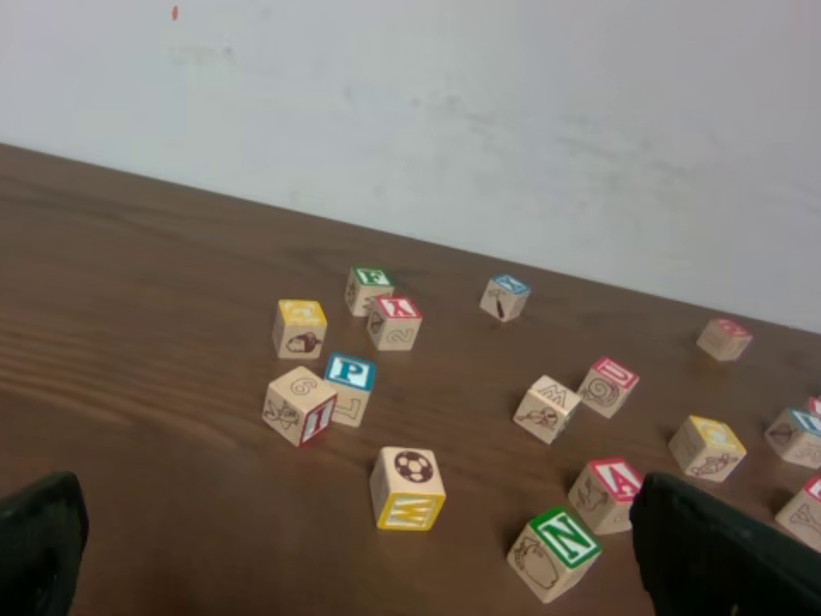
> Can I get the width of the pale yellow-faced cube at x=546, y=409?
It's about 3.0 cm across.
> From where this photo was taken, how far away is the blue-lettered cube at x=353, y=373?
Roughly 34.4 cm.
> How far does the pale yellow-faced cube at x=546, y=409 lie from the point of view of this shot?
Roughly 36.9 cm from the viewpoint.
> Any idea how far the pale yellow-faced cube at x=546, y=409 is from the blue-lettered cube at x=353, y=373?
They're about 13.4 cm apart.
